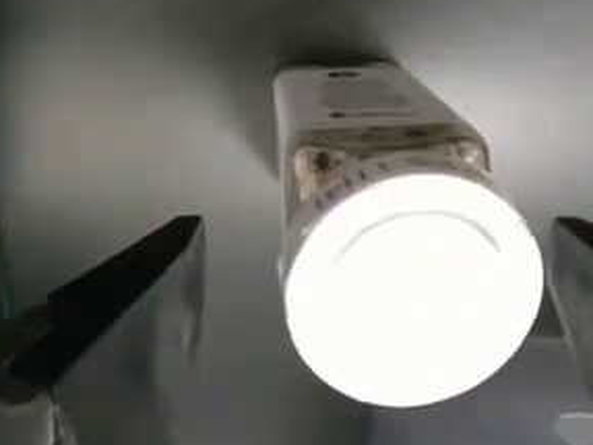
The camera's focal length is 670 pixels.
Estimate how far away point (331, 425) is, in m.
0.247
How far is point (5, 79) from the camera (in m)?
0.204
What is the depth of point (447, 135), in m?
0.129
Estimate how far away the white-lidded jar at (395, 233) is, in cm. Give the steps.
Real size ≈ 4.2 cm
Edge pixels: (284, 238), (528, 229)
Apparent size = √((528 - 284)² + (238 - 229)²) = 244 px
Depth = focal length × real size / apparent size = 670 × 4.2 / 244 = 11.5 cm
